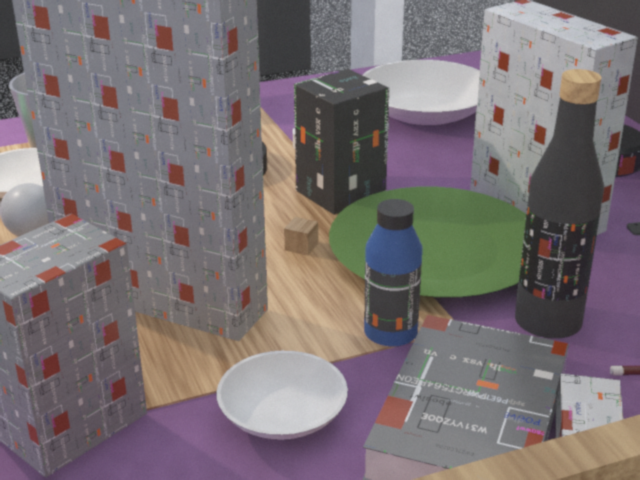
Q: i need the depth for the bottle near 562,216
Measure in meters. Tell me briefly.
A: Close to 0.814 m.
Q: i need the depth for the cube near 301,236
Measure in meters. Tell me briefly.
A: Close to 0.983 m.
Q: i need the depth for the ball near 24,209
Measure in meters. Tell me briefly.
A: Close to 0.986 m.
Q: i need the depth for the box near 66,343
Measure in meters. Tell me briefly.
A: Close to 0.698 m.
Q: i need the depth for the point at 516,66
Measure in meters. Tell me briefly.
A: Close to 0.989 m.
